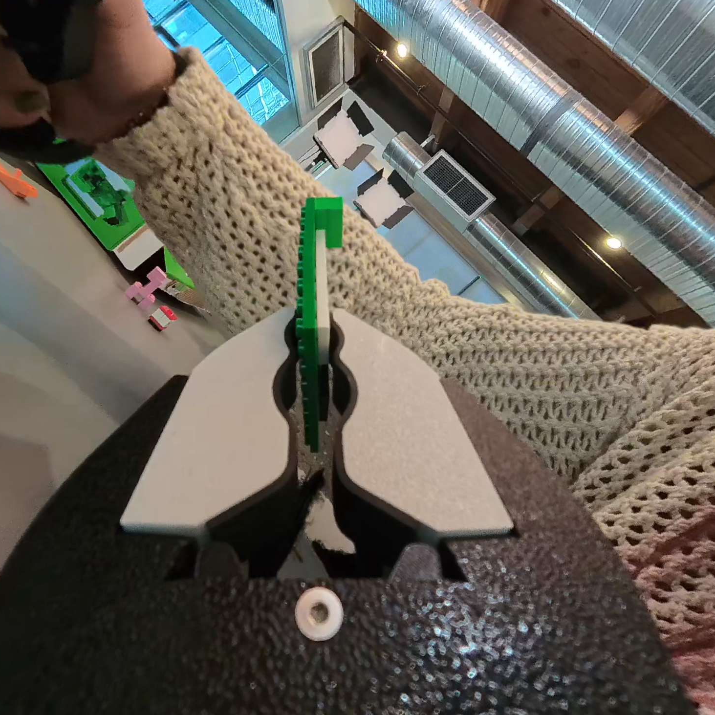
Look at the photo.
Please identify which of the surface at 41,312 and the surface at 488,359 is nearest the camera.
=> Pretty sure it's the surface at 41,312.
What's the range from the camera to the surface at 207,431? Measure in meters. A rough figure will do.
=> 0.08m, roughly.
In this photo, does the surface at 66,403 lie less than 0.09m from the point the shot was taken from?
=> No.
